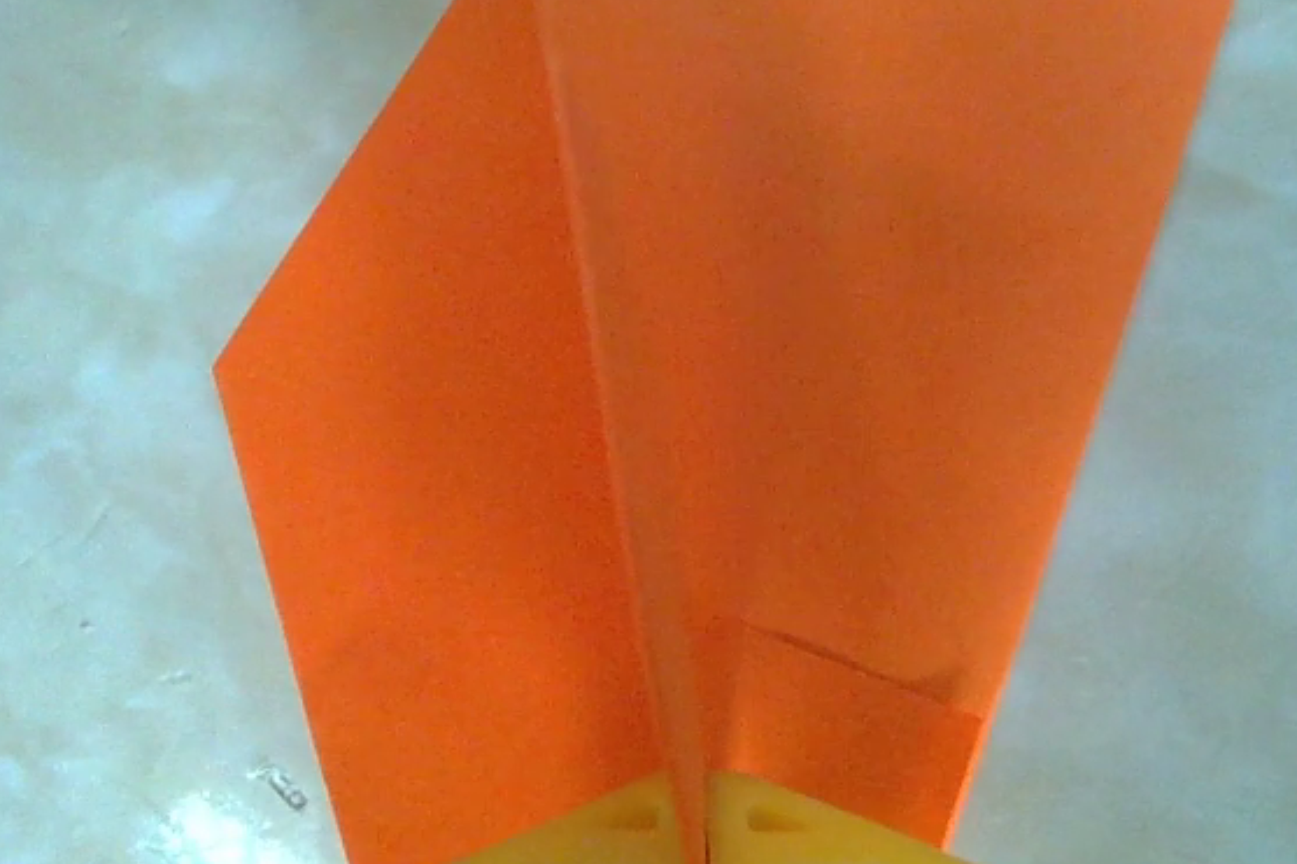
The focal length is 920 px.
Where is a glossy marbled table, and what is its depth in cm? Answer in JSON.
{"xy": [89, 187], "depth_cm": 13.3}
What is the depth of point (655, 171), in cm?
11.9
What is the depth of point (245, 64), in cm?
13.5
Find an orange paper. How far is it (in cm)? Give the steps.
Position in the image: (834, 303)
Edges: (289, 252), (1058, 515)
Size in the image = √((1058 − 289)² + (515 − 252)²) = 813 px
Physical size ≈ 10.5 cm
Distance from the camera = focal length × physical size / size in the image = 920 × 10.5 / 813 = 11.9 cm
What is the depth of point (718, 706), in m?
0.102
